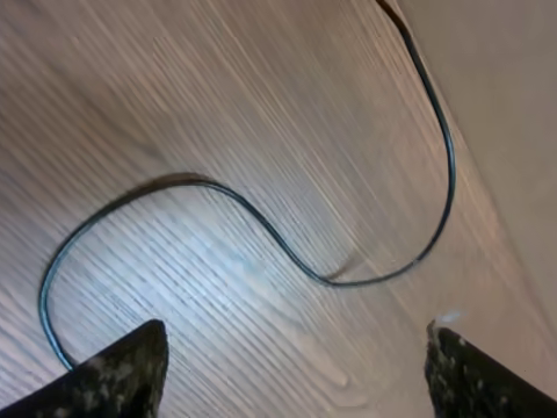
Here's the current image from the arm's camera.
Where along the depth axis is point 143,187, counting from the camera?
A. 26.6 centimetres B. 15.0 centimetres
A
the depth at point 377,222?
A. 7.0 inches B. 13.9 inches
B
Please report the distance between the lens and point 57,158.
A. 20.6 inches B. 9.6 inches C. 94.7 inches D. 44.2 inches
B
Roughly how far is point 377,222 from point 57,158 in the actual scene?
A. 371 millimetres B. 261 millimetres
B
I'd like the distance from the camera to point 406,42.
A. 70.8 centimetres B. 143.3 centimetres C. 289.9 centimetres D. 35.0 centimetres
D
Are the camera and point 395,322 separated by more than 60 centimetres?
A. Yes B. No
B
